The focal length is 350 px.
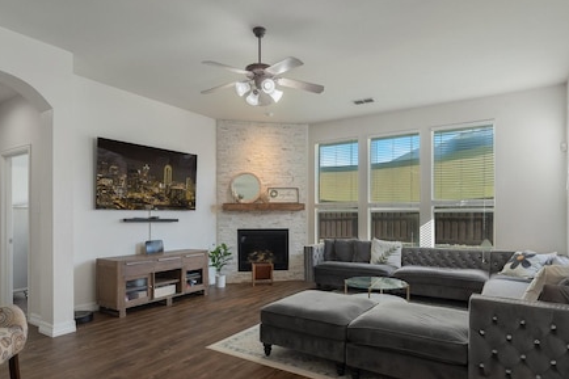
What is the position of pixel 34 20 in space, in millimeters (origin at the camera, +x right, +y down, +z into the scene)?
(-2184, -1463, 3318)

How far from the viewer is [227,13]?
3.16 metres

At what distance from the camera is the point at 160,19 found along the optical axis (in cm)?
328

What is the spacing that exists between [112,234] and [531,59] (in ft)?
18.3

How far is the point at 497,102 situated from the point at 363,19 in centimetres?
320

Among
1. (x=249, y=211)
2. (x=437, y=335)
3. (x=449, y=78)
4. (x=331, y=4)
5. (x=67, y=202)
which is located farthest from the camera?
(x=249, y=211)

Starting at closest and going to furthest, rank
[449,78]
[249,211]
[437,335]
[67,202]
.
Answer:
[437,335]
[67,202]
[449,78]
[249,211]

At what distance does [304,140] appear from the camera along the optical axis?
6863mm

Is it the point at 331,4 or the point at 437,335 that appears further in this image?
the point at 331,4

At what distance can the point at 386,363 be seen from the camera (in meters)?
2.41

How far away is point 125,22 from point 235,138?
3.34 m

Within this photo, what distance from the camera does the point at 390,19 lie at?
3.23 meters

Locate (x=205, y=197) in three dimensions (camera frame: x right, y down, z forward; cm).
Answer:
(-139, 16, 629)

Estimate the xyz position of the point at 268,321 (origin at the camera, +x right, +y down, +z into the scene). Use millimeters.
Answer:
(-139, 1159, 2991)

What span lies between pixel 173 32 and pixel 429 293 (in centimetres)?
442

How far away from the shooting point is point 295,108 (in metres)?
5.88

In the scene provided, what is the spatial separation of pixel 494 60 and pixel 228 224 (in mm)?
4684

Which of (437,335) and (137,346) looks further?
(137,346)

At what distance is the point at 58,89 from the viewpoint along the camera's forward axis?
3.84 m

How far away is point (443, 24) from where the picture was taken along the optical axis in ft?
10.9

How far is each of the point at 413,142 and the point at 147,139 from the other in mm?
4253

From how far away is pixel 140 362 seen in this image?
2.92m

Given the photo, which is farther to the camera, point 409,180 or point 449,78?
point 409,180
